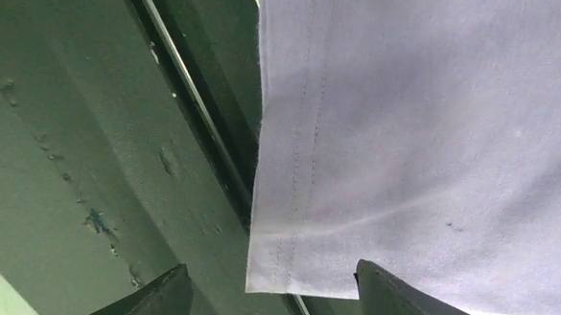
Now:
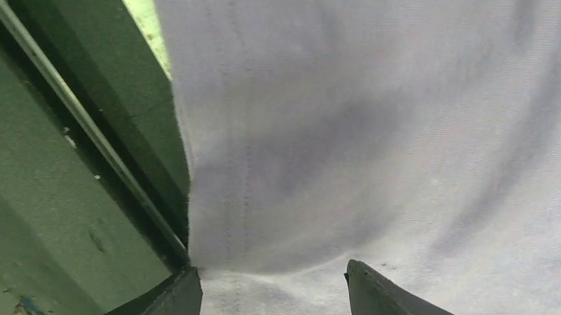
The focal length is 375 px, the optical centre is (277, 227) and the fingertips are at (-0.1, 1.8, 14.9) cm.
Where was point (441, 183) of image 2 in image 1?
[525, 136]
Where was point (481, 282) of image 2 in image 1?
[558, 257]
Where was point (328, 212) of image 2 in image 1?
[396, 155]
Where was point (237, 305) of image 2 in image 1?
[291, 254]
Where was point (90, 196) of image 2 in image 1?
[165, 114]
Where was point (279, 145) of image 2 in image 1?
[355, 77]
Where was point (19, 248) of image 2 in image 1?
[96, 161]
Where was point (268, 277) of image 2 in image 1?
[325, 225]
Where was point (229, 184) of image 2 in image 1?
[301, 113]
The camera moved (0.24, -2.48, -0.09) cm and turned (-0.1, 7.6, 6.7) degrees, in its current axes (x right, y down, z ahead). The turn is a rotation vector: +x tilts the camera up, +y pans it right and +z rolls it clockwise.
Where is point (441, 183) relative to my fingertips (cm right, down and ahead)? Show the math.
Same point in image 1: (525, 136)
Lens distortion: small
Without the rotation = (525, 136) rotated by (0.1, -7.6, -6.7) degrees = (448, 118)
Parallax in y = 118 - 183 = -65 px
Pixels from centre = 118 - 227 = -109 px
Depth = (focal length * move down - pixels from centre * move ahead) / parallax = (375 * (-2.48) - (-109) * (-0.09)) / (-65) = (-930 - 9.81) / (-65) = -939.81 / (-65) = 14.5 cm
Right of the camera = (x - centre x) * depth / focal length = (441 - 277) * 14.5 / 375 = 6.3 cm
Down from the camera = (y - centre y) * depth / focal length = (183 - 227) * 14.5 / 375 = -1.7 cm
From the fingertips = (right, down, depth) - fingertips = (6.3, -1.7, 14.5) - (-0.1, 1.8, 14.9) = (6.4, -3.5, -0.4) cm
Between the fingers? no
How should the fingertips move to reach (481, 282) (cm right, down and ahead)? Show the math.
Same point in image 1: (558, 257)
Lens distortion: small
Without the rotation = (558, 257) rotated by (0.1, -7.6, -6.7) degrees = (488, 226)
Parallax in y = 226 - 282 = -56 px
Pixels from centre = 226 - 227 = -1 px
Depth = (focal length * move down - pixels from centre * move ahead) / parallax = (375 * (-2.48) - (-1) * (-0.09)) / (-56) = (-930 - 0.09) / (-56) = -930.09 / (-56) = 16.6 cm
Right of the camera = (x - centre x) * depth / focal length = (481 - 277) * 16.6 / 375 = 9.0 cm
Down from the camera = (y - centre y) * depth / focal length = (282 - 227) * 16.6 / 375 = 2.4 cm
From the fingertips = (right, down, depth) - fingertips = (9.0, 2.4, 16.6) - (-0.1, 1.8, 14.9) = (9.1, 0.6, 1.7) cm
Between the fingers? no
